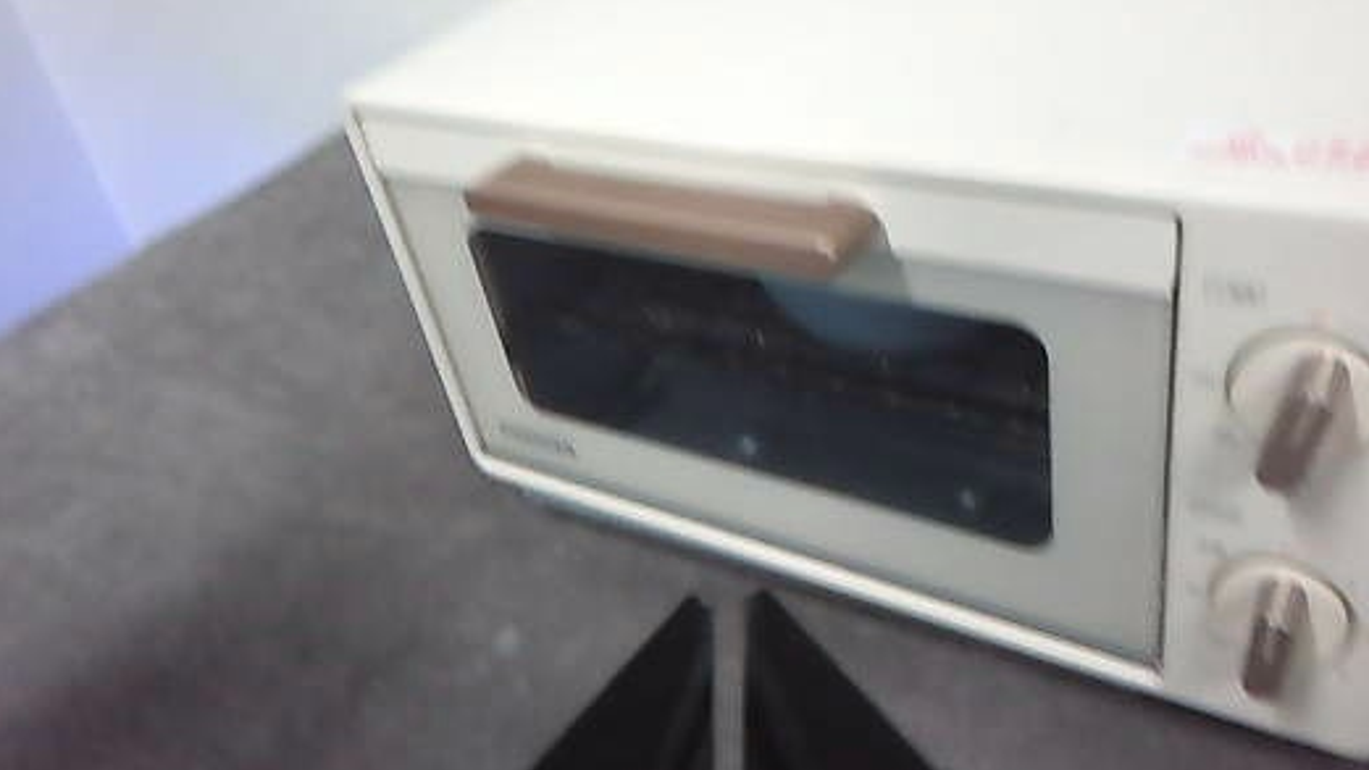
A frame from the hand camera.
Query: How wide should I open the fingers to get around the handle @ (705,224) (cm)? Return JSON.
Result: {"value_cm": 2.1}
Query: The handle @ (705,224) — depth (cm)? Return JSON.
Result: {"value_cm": 33.6}
